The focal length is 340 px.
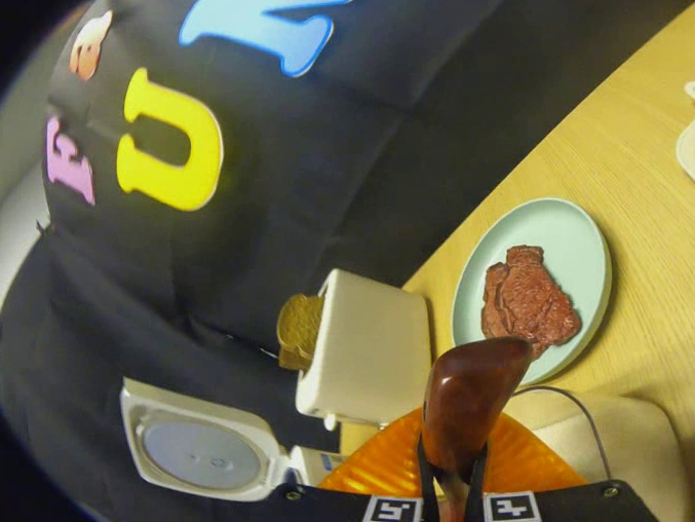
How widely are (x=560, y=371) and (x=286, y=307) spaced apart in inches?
12.93

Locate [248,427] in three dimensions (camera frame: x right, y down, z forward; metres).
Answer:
(-0.145, 0.235, 0.365)

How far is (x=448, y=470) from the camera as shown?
0.280 ft

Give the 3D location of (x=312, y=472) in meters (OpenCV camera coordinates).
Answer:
(-0.059, 0.254, 0.291)

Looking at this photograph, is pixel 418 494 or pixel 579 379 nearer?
pixel 418 494

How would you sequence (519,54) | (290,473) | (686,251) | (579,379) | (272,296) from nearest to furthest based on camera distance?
(686,251), (579,379), (519,54), (290,473), (272,296)

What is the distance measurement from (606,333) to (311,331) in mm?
314

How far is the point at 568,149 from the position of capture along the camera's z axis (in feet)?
0.988

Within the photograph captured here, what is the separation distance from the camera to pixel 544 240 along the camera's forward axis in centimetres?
28.7

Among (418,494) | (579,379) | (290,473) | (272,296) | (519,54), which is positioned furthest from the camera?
(272,296)

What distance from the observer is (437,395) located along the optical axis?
7.7 cm

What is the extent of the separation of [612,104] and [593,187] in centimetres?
13.0

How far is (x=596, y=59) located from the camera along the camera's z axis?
0.242m

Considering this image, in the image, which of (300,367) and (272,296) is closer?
(300,367)

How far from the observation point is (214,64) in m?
0.404

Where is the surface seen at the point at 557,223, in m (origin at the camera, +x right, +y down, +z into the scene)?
(0.200, -0.043, 0.270)

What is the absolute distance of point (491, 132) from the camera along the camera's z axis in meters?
0.378

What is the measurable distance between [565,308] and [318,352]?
0.261 m

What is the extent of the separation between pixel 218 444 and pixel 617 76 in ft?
2.465

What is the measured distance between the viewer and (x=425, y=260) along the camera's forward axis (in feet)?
1.908

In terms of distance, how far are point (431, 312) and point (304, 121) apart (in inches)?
14.75

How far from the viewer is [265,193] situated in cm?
55.7

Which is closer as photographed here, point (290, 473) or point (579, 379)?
point (579, 379)
